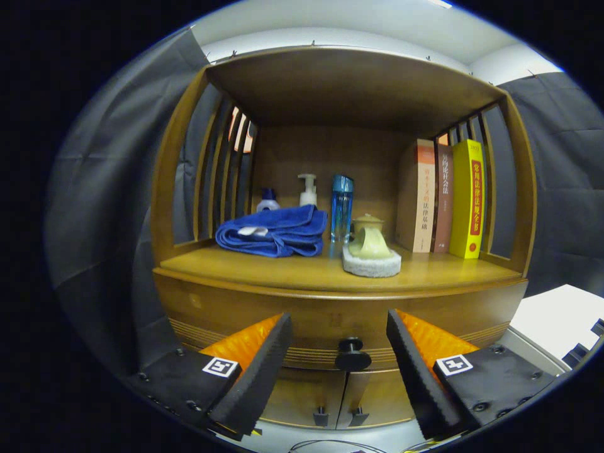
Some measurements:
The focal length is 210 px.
Question: From where this photo was taken, how far away is the spot at pixel [353, 172], in meters?
Answer: ~0.54 m.

Question: Camera distance of the spot at pixel [496, 273], in meters?
Answer: ~0.20 m.

Question: I need to know which is nearer the camera, the spot at pixel [357, 161] or the spot at pixel [309, 221].
Answer: The spot at pixel [309, 221].

Question: I'm trying to figure out if the spot at pixel [341, 236] or the spot at pixel [353, 374] is closer to the camera. Which?
Answer: The spot at pixel [353, 374].

Question: Less than 0.44 m from the camera: is that where the spot at pixel [199, 305] is? Yes or no?
Answer: Yes.

